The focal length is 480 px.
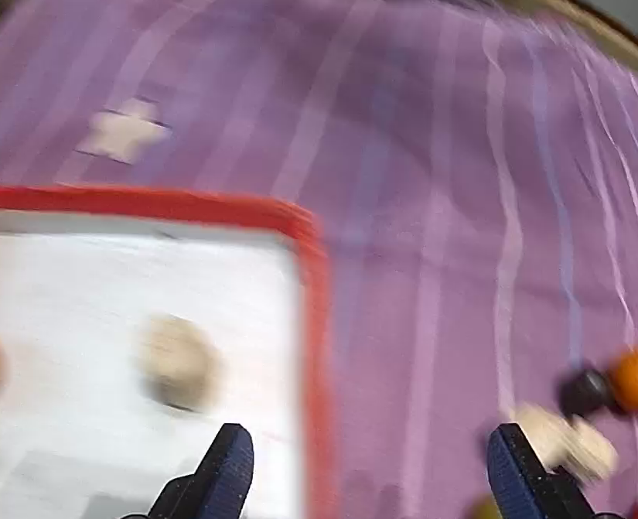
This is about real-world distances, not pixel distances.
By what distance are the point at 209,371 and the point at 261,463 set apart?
42mm

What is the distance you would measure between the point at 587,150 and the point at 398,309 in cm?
23.1

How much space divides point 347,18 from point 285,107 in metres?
0.16

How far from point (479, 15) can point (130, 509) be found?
1.700 ft

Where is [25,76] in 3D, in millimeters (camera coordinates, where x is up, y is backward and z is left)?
(138, -282, 217)

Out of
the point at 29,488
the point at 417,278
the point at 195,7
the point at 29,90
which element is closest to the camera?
the point at 29,488

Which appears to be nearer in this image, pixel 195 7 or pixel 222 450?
pixel 222 450

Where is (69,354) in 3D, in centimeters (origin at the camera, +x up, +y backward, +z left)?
(-3.9, -18.9, 11.3)

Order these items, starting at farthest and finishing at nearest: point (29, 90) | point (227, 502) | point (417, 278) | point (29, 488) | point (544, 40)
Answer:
point (544, 40)
point (29, 90)
point (417, 278)
point (29, 488)
point (227, 502)

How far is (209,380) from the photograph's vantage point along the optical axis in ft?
0.61

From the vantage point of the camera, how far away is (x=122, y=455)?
16.9 cm

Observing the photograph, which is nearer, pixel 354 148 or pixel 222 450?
pixel 222 450

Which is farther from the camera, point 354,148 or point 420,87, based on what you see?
point 420,87

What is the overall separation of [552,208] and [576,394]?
0.14 meters

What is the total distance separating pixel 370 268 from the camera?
0.778ft

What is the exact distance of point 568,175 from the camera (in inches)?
12.38

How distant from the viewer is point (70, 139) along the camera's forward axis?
0.27m

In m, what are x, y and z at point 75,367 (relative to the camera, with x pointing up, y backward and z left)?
(-0.044, -0.187, 0.109)

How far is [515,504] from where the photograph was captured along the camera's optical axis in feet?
0.28

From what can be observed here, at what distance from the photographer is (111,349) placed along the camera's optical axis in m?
0.19

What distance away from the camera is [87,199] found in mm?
212

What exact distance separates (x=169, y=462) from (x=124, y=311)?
73 millimetres

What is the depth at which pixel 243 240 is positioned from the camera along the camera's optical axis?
0.23 m
